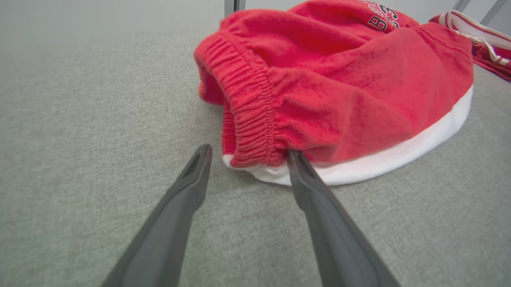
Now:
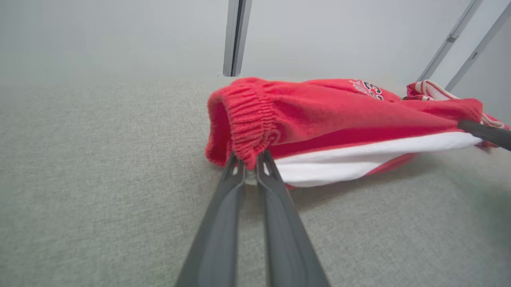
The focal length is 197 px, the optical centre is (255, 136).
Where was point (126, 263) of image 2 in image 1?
[124, 188]
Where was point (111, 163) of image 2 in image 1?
[107, 102]
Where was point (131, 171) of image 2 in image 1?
[127, 108]
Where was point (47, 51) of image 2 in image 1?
[43, 20]
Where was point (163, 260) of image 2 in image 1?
[162, 184]
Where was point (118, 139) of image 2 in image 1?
[112, 81]
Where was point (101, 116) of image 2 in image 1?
[95, 63]
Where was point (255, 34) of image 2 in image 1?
out of view
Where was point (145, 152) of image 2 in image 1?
[141, 92]
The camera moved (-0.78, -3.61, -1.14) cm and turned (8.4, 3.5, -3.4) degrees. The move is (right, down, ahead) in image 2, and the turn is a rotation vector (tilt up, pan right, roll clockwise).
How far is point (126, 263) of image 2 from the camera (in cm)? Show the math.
In image 1: (124, 188)
Lens distortion: too large to triangulate
Estimated depth ≈ 11.7 cm
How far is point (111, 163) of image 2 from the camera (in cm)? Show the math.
In image 1: (107, 102)
Lens distortion: small
Without the rotation = (107, 102) rotated by (-8.4, -3.5, 3.4) degrees = (92, 121)
Disparity in y = 121 - 163 = -42 px
Pixels from centre = 121 - 136 = -15 px
Depth = (focal length × move down - pixels from centre × move ahead) / disparity = (197 × (-3.61) - (-15) × (-1.14)) / (-42) = (-711.17 - 17.1) / (-42) = -728.27 / (-42) = 17.3 cm
